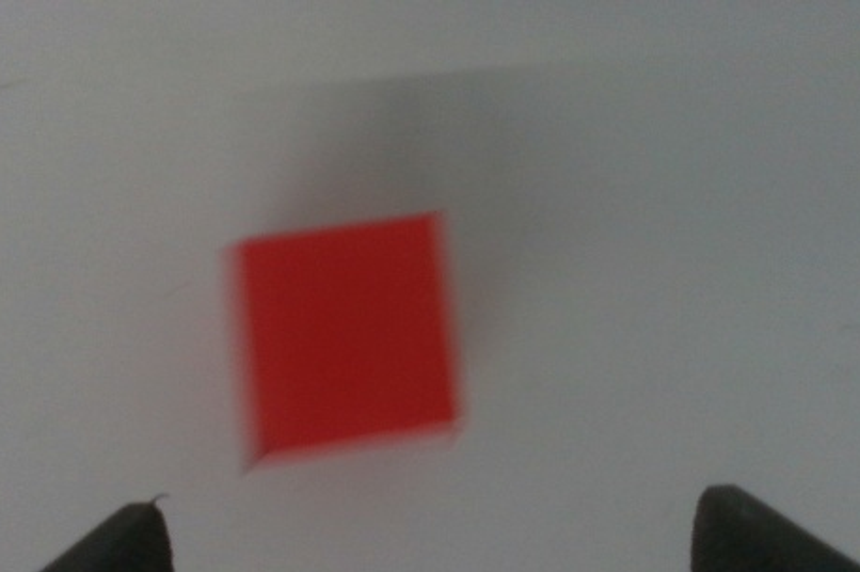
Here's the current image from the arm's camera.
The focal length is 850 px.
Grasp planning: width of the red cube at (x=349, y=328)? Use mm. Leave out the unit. 48
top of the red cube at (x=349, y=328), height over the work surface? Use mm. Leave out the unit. 49
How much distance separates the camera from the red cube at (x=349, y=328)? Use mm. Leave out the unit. 199
